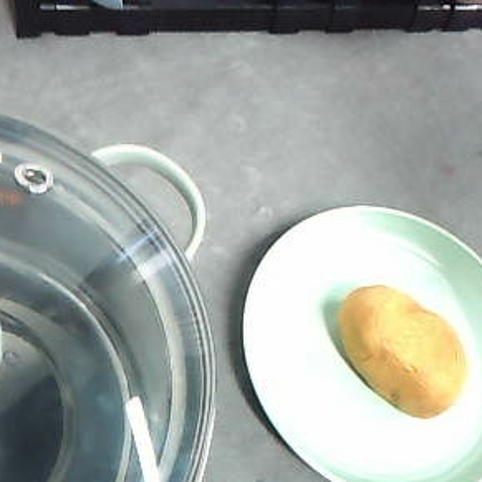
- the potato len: 9.4 cm.
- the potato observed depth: 46.9 cm.
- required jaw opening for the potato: 6.3 cm.
